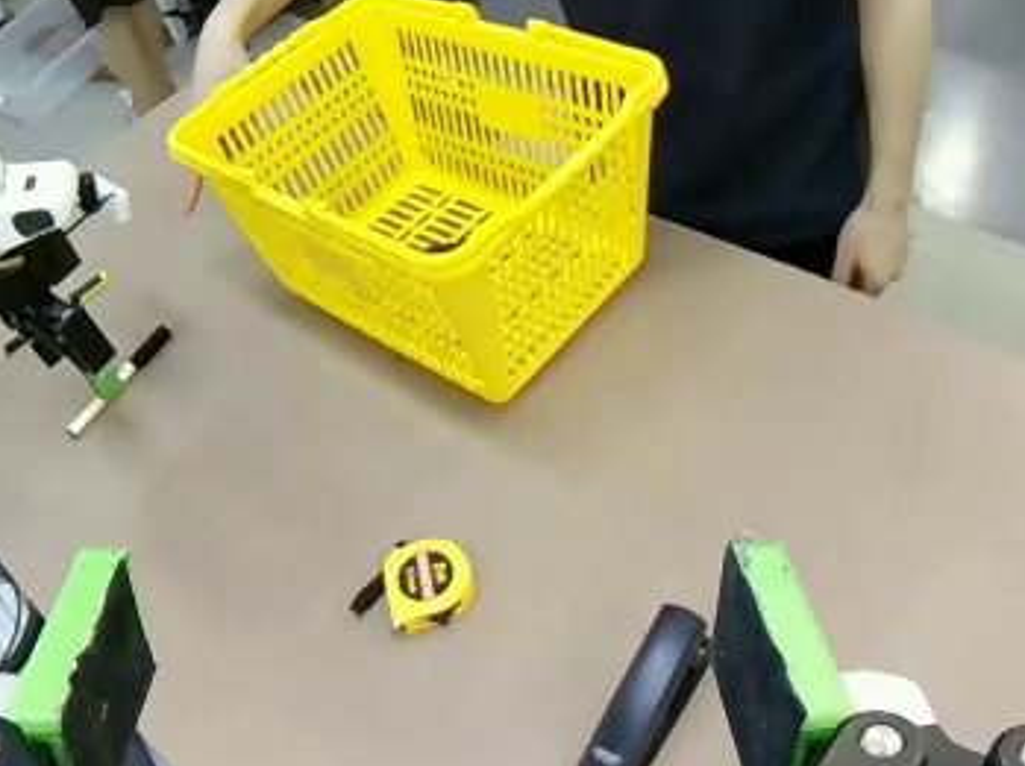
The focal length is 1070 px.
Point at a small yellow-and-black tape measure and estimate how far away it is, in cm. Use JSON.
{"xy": [421, 585], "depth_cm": 68.4}
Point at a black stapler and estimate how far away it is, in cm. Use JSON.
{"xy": [647, 697], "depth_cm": 55.3}
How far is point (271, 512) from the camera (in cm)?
78.9
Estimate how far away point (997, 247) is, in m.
1.949
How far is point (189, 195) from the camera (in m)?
1.152
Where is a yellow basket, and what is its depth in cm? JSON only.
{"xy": [430, 183], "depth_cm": 103.1}
